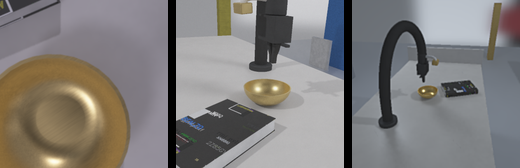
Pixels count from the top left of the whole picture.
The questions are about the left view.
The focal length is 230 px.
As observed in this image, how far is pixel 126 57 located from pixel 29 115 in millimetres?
109

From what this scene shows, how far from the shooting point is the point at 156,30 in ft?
0.702

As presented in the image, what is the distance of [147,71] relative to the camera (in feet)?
0.716

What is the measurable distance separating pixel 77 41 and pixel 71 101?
0.058 meters

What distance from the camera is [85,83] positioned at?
0.210m

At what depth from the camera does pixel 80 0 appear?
21.5 cm

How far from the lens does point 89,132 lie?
22.2 centimetres

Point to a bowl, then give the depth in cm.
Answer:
[53,127], 22.4 cm

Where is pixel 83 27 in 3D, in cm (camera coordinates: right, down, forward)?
(-0.1, -5.4, 21.7)

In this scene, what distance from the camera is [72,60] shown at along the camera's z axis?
0.585ft

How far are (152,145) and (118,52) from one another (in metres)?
0.099

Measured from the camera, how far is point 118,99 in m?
0.184

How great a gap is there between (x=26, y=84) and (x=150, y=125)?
0.127 meters

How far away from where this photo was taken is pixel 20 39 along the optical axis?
22.1 centimetres

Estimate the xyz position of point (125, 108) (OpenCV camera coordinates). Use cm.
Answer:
(3.3, 2.0, 18.0)
